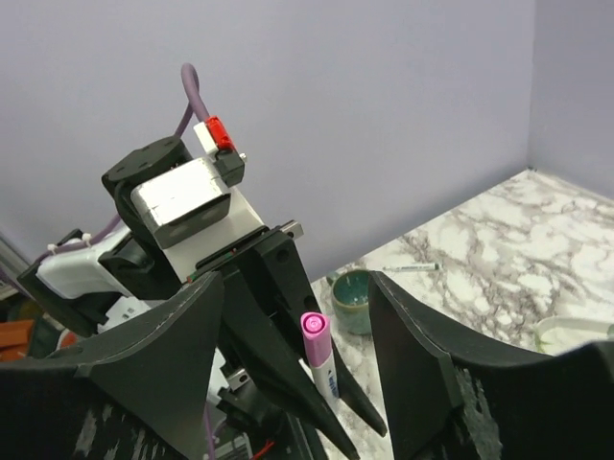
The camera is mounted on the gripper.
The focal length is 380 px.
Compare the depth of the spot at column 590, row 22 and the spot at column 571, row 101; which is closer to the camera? the spot at column 590, row 22
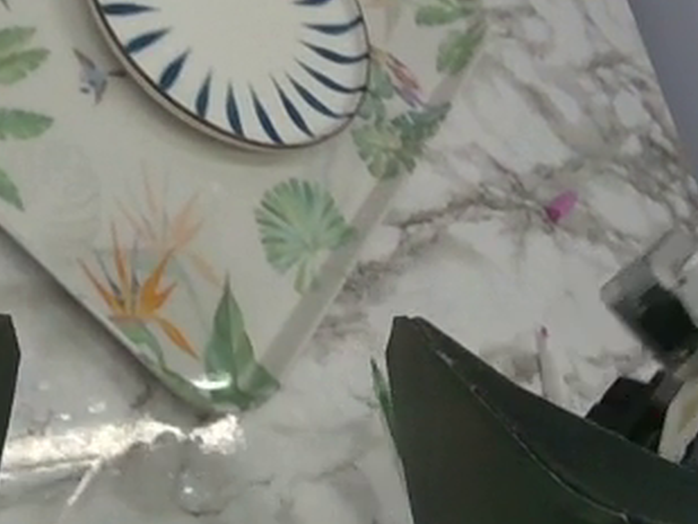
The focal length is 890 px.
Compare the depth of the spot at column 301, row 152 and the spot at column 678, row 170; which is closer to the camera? the spot at column 301, row 152
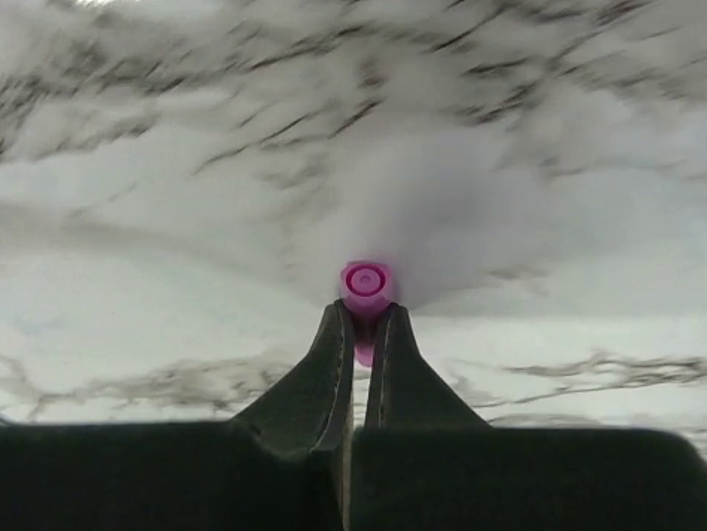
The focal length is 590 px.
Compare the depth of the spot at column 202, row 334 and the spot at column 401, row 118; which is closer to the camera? the spot at column 401, row 118
